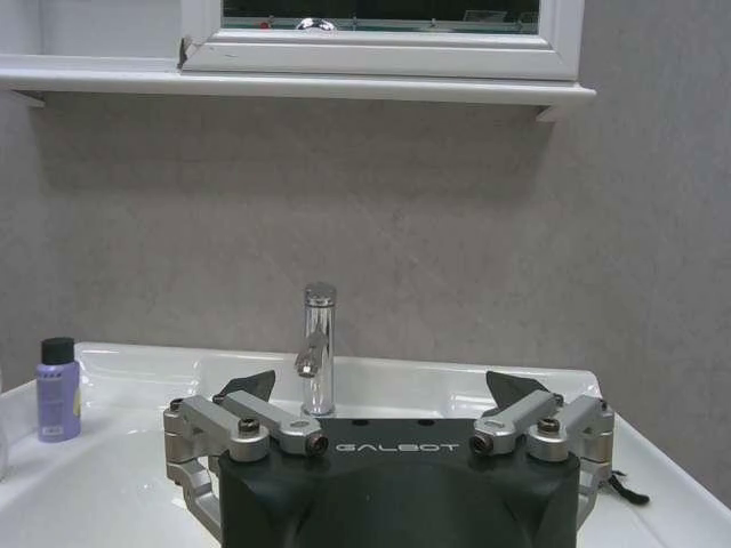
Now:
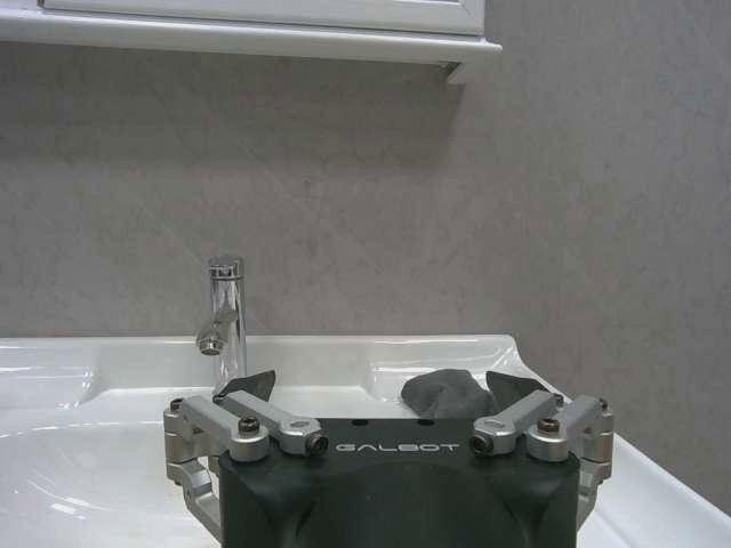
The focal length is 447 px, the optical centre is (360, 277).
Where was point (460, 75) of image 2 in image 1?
[551, 114]
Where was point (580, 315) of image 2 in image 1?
[669, 355]
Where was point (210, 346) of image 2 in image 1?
[307, 370]
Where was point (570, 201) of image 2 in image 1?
[662, 238]
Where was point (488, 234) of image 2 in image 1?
[572, 269]
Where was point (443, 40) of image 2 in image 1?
[537, 87]
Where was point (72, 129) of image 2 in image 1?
[191, 166]
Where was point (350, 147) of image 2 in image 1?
[437, 183]
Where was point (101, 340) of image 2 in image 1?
[205, 353]
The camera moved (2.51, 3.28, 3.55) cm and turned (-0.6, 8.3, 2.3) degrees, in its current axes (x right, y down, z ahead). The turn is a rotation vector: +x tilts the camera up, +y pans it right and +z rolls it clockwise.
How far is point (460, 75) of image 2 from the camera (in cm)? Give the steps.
Same point in image 1: (551, 114)
Lens distortion: small
Without the rotation = (551, 114) rotated by (0.6, -8.3, -2.3) degrees = (473, 111)
Parallax in y = 111 − 75 = 36 px
Pixels from centre = 111 − 277 = -166 px
Depth = (focal length × move down − pixels from centre × move ahead) ÷ parallax = (447 × 3.28 − (-166) × 3.55) ÷ 36 = (1466.16 − (-589.3)) ÷ 36 = 2055.46 ÷ 36 = 57.1 cm
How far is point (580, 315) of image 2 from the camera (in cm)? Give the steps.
Same point in image 1: (669, 355)
Lens distortion: small
Without the rotation = (669, 355) rotated by (0.6, -8.3, -2.3) degrees = (584, 334)
Parallax in y = 334 − 315 = 19 px
Pixels from centre = 334 − 277 = 57 px
Depth = (focal length × move down − pixels from centre × move ahead) ÷ parallax = (447 × 3.28 − 57 × 3.55) ÷ 19 = (1466.16 − 202.35) ÷ 19 = 1263.81 ÷ 19 = 66.5 cm
